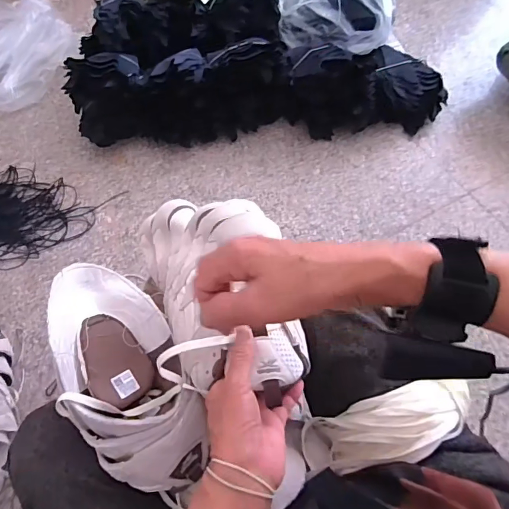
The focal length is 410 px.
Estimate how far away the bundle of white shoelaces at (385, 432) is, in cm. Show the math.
Edge pixels: (305, 460), (470, 403)
True size ≈ 18.8 cm
Apparent size = √((470 − 305)² + (460 − 403)²) = 175 px
Distance from the camera = focal length × true size / apparent size = 410 × 18.8 / 175 = 44.0 cm
